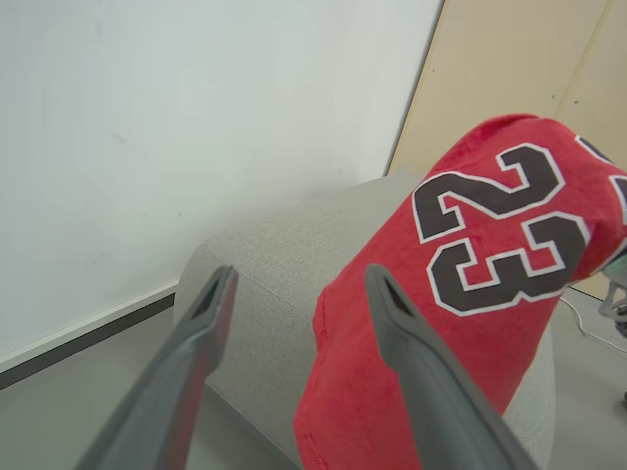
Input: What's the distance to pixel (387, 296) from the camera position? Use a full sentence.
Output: The picture puts pixel (387, 296) at a depth of 8.8cm.
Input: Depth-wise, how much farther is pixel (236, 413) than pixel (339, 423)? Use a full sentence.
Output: The difference in camera distance, pixel (236, 413) minus pixel (339, 423), is 26.5cm.
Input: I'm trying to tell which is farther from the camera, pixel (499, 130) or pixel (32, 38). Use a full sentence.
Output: When pixel (499, 130) and pixel (32, 38) are compared by camera distance, the farther is pixel (32, 38).
